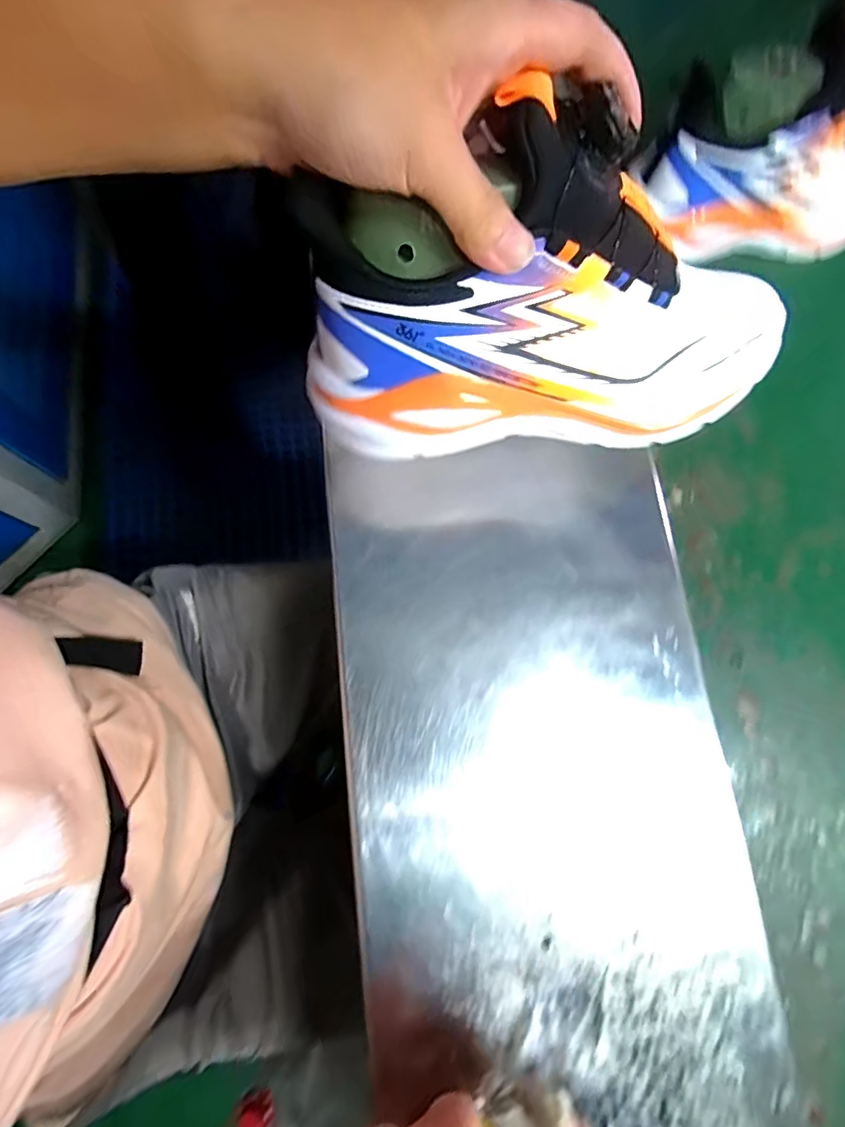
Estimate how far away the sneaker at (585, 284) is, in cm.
23.6
